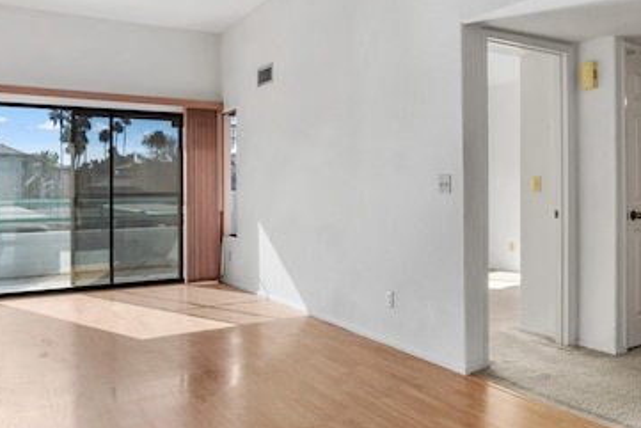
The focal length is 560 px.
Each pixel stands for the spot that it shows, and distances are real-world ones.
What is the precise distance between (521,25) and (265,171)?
10.4 feet

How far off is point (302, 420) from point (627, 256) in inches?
98.2

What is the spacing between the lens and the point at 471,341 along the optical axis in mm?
3471

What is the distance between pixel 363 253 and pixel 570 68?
200 centimetres

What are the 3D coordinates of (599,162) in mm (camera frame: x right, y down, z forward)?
(1905, -352, 3826)

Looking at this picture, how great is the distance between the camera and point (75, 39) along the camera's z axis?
249 inches

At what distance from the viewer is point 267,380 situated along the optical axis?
340 cm

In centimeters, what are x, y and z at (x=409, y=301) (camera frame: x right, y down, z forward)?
(62, 60, 392)

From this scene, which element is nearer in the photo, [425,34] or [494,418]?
[494,418]

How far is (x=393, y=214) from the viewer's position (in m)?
4.05

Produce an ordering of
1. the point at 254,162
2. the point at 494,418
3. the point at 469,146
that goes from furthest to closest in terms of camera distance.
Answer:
the point at 254,162
the point at 469,146
the point at 494,418

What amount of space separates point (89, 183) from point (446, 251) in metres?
4.59

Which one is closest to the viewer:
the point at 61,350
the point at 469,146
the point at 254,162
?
the point at 469,146

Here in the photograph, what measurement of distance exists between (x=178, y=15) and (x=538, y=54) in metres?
4.02

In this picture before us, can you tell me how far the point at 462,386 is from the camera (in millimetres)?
3252

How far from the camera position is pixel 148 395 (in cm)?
318

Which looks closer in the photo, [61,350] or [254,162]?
[61,350]

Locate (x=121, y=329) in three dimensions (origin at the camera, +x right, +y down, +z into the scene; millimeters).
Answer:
(-1651, 959, 4716)

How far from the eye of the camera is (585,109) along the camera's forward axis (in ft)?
12.9

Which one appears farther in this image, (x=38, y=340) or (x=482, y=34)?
(x=38, y=340)

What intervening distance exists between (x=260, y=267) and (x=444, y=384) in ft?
10.5

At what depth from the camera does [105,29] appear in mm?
6493

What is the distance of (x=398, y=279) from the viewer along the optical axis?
4.02m
